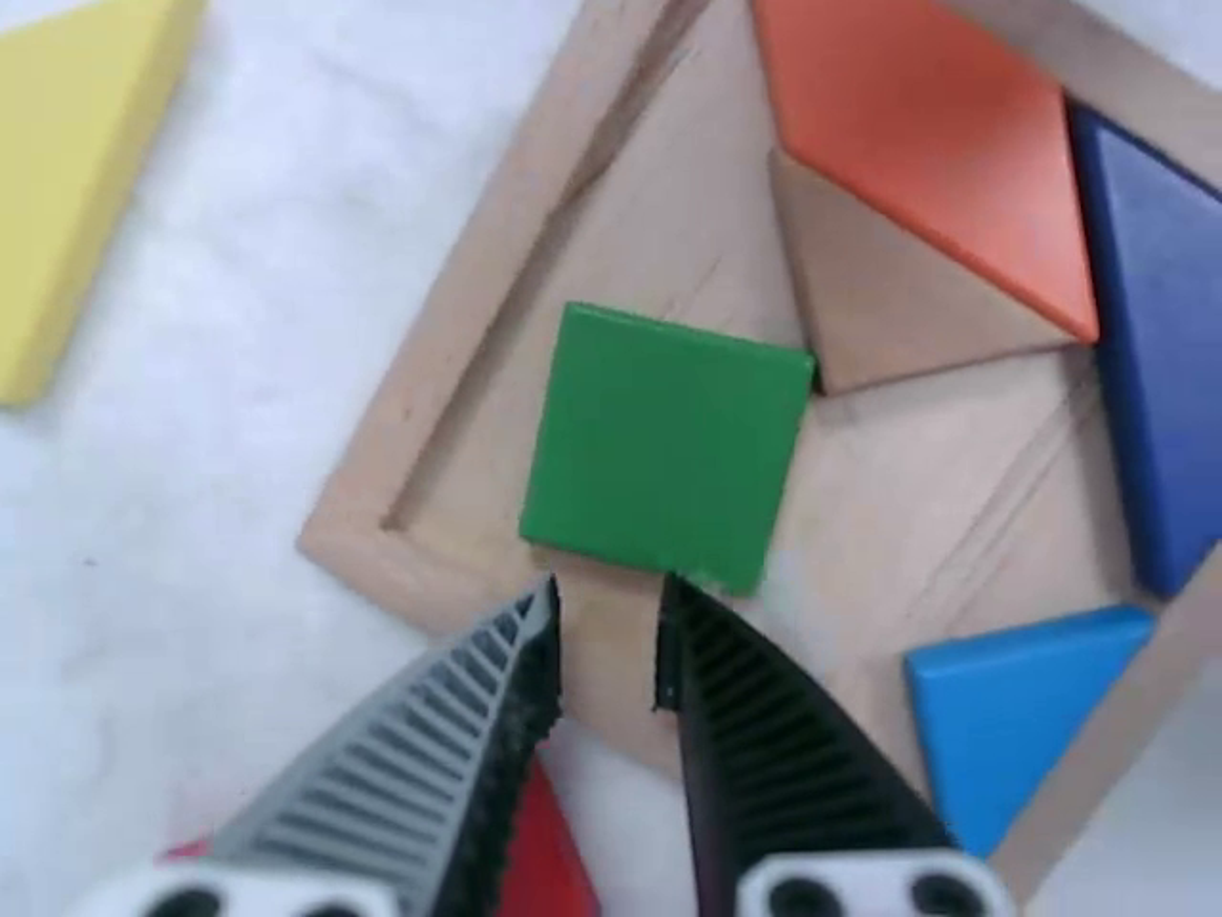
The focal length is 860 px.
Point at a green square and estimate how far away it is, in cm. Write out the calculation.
Location: (669, 438)
Edges: (541, 419), (785, 476)
Apparent span = sqrt((785 - 541)^2 + (476 - 419)^2) = 251 px
Actual span: about 3.6 cm
Depth = focal length * actual span / apparent span = 860 * 3.6 / 251 = 12.3 cm
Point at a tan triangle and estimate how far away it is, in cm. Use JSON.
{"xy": [890, 297], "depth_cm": 11.8}
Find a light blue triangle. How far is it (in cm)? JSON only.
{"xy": [1012, 705], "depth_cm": 12.4}
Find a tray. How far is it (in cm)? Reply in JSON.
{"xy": [449, 316], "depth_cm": 12.5}
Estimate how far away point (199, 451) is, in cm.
13.6
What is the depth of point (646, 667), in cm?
13.4
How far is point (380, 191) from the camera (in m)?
0.13
